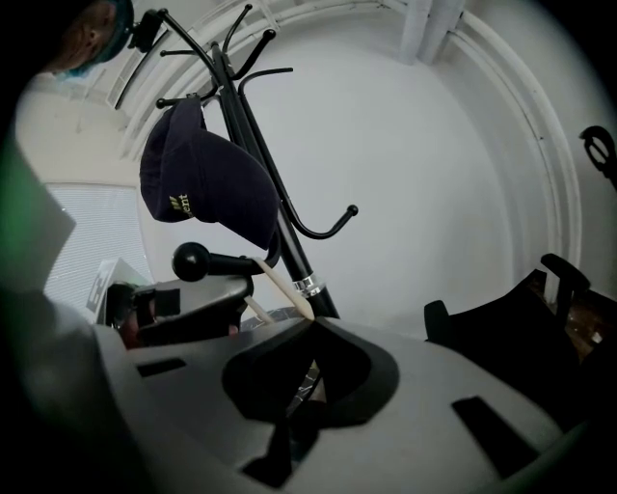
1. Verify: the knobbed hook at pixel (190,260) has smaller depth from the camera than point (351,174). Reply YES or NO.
YES
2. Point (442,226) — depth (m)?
Roughly 0.658 m.
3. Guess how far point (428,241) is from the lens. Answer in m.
Roughly 0.679 m.
